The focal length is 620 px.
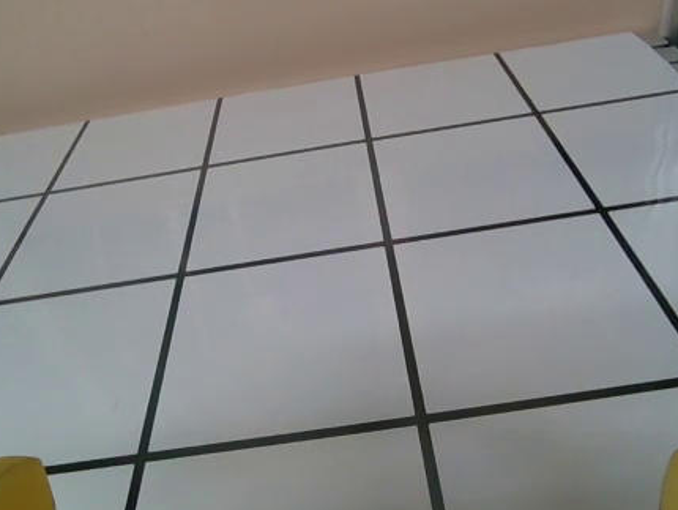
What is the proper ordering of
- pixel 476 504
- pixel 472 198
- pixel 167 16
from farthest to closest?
pixel 167 16 > pixel 472 198 > pixel 476 504

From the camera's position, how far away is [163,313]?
0.28m

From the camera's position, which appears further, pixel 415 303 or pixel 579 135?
pixel 579 135

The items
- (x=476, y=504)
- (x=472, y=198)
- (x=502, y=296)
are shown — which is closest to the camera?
(x=476, y=504)

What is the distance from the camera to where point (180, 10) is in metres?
0.44

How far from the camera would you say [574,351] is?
0.747ft

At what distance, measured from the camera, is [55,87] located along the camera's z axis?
468 millimetres

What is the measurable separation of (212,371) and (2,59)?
13.49 inches

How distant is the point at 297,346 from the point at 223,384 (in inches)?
1.28

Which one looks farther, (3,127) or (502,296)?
(3,127)

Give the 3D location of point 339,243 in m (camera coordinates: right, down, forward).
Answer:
(0.000, -0.005, 0.298)

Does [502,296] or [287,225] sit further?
[287,225]

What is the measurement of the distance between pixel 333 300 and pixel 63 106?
1.057 ft

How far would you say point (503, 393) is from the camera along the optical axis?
0.716ft

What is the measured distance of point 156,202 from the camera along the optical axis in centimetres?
35.3

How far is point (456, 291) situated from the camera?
261mm

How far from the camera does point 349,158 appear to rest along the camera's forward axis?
0.36 metres

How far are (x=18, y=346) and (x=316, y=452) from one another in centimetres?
15.1

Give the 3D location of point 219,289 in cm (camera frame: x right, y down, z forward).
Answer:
(-5.4, 1.6, 28.5)

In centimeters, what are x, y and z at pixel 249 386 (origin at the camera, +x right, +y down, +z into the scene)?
(-3.4, 5.0, 23.8)

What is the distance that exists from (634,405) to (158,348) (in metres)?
0.18

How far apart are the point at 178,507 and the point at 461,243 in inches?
6.36

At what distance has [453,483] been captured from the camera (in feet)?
0.64
